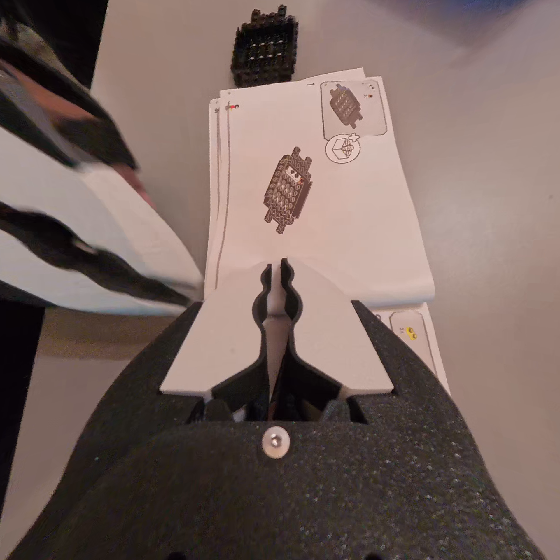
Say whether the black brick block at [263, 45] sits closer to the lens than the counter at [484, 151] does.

nope

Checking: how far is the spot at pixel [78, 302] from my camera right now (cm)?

Somewhere near 10.2 cm.

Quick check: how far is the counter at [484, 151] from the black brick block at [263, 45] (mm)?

~195 mm

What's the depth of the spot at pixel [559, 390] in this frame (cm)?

Its depth is about 11.1 cm.

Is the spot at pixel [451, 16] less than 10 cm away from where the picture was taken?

nope

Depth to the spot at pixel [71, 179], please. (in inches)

The camera is 3.2 in from the spot at pixel [71, 179].

